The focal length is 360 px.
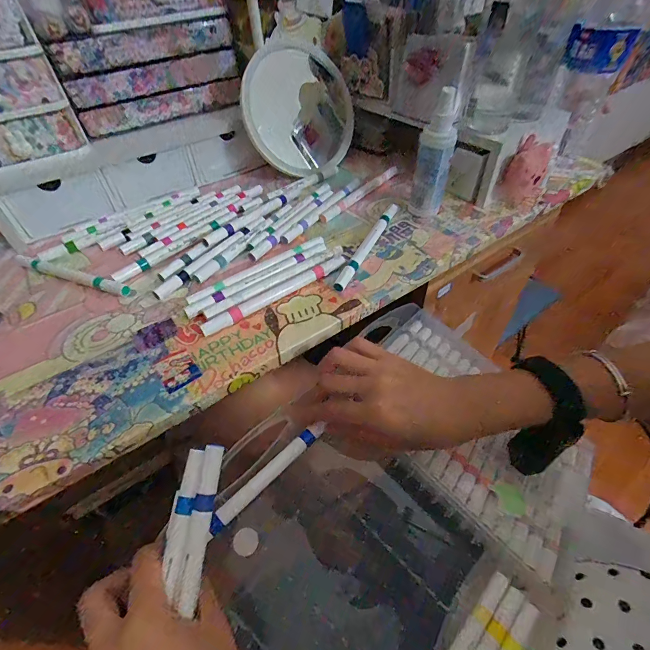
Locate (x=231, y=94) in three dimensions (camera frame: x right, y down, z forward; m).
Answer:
(-0.137, -0.338, 0.533)

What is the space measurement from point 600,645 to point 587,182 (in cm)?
51.7

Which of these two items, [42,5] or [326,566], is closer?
[326,566]

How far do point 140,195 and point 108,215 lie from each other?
5.0cm

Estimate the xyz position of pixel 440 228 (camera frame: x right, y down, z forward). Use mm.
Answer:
(140, -117, 439)

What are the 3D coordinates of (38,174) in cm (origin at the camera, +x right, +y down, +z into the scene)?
(-34.2, -17.9, 43.3)

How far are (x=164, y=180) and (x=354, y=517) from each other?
48.7 cm

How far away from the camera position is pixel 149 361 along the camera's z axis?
12.47 inches

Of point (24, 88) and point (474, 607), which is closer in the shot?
point (474, 607)

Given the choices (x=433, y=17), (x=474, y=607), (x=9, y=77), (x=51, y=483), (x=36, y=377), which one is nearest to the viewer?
(x=51, y=483)

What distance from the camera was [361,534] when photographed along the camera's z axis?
30.7cm

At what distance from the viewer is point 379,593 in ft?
0.947

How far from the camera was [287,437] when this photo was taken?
31.6 centimetres

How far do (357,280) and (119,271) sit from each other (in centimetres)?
25.7

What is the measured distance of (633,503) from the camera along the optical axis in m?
0.407

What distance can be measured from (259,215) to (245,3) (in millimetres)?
272

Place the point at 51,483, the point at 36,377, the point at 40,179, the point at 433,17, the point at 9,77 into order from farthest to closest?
the point at 433,17 > the point at 40,179 > the point at 9,77 > the point at 36,377 > the point at 51,483

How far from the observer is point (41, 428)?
0.278 metres

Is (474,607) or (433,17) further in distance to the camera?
(433,17)

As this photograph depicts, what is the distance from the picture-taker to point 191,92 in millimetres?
511

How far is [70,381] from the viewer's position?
307 millimetres

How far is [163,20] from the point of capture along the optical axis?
0.453 metres

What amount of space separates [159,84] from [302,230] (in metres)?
0.292
